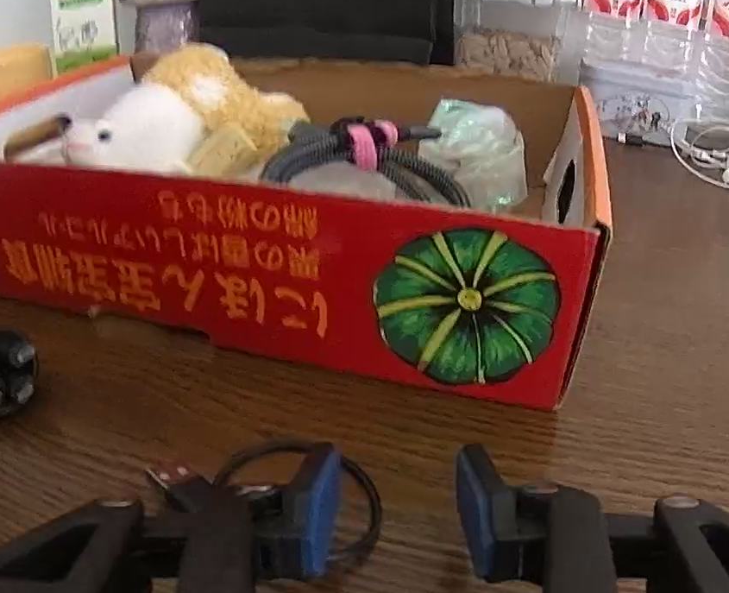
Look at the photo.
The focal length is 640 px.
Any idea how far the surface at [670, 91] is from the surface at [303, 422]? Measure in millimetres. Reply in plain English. distance from the surface at [670, 91] to the surface at [303, 422] is roughly 468mm
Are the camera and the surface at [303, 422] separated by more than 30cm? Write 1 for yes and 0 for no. 0
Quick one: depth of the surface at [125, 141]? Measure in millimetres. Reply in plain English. The camera sees the surface at [125, 141] at a depth of 268mm.
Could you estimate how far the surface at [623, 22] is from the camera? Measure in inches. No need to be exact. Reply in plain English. From where the picture was taken, the surface at [623, 22] is about 22in away.
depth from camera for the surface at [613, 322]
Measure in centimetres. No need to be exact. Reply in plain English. Looking through the camera, the surface at [613, 322] is about 27cm away.
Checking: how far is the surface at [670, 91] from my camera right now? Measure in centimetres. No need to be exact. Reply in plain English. The distance from the camera to the surface at [670, 91] is 50cm.
